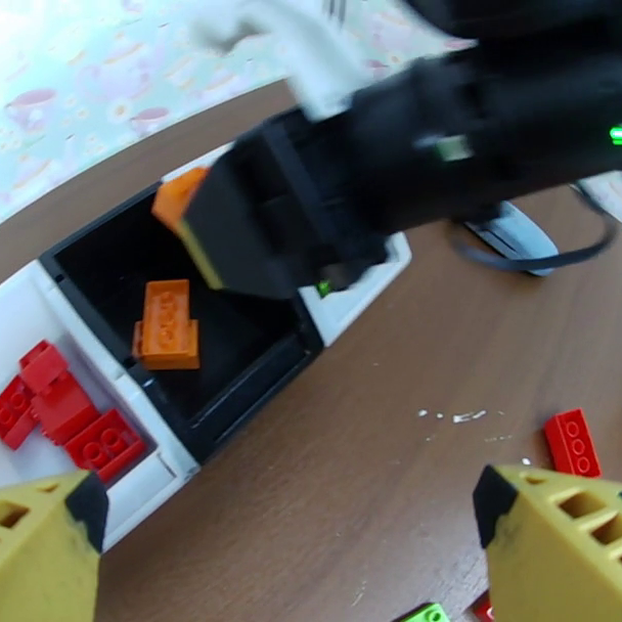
Query: Is the black bin seen at x=238, y=331 located left or right of the gripper in the camera view?
Result: left
Query: Image-space vertical direction needed to move the red lego seen at x=571, y=445 onto the black bin seen at x=238, y=331: up or down?
Result: up
Query: Please say which way the red lego seen at x=571, y=445 must be moved horizontally for it to be centred in this photo.
Result: left
